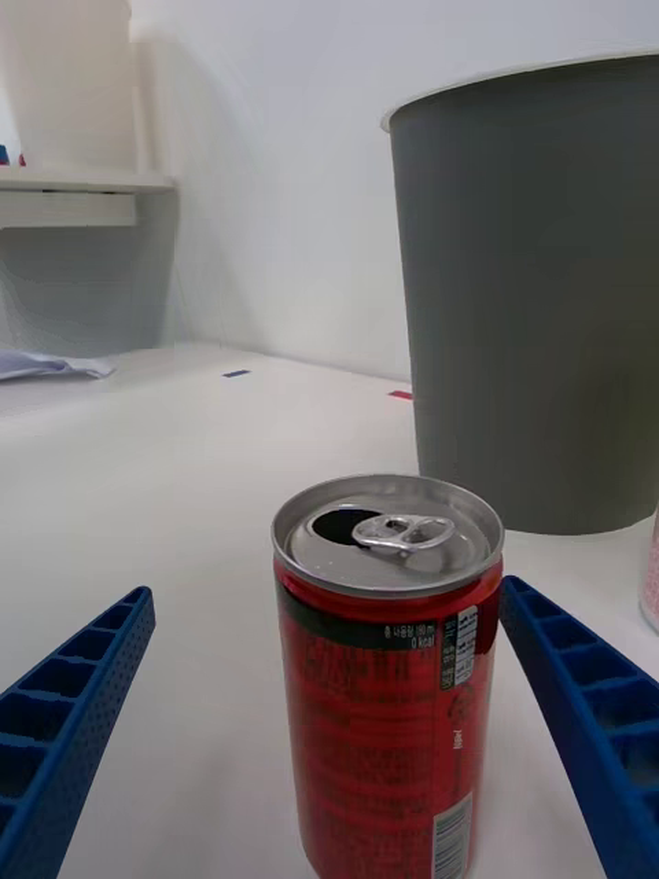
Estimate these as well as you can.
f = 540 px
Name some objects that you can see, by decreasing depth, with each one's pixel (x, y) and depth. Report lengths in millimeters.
- white shelf: [28, 198]; 795 mm
- white cloth: [84, 364]; 723 mm
- gray trash bin: [527, 203]; 241 mm
- red soda can: [389, 585]; 102 mm

